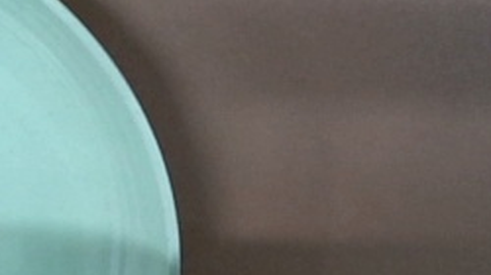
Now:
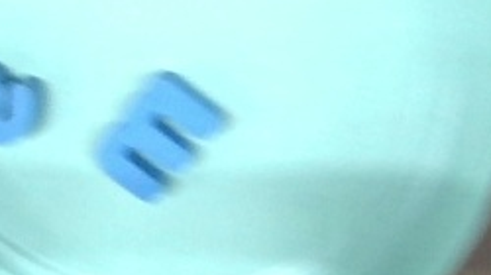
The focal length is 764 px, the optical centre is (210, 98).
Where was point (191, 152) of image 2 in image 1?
out of view
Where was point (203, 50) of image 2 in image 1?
out of view
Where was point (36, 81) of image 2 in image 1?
out of view
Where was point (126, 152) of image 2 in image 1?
out of view
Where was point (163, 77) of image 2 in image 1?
out of view
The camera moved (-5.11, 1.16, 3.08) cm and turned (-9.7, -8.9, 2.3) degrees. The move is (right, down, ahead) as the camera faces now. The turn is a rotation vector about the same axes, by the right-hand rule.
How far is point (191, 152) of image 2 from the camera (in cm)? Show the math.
Same point in image 1: out of view, so can't triangulate
Depth by eye ≈ 22.8 cm
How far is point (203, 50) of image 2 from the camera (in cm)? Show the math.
Same point in image 1: out of view, so can't triangulate
Depth by eye ≈ 22.0 cm
